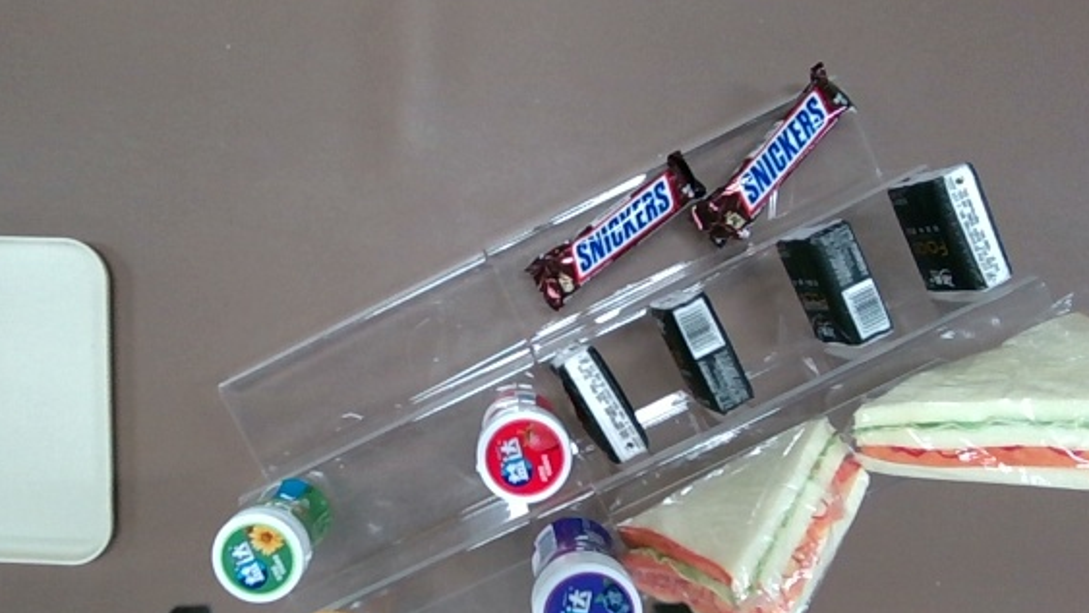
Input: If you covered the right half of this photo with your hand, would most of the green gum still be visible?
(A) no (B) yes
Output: B
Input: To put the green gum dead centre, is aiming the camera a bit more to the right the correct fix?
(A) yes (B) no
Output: B
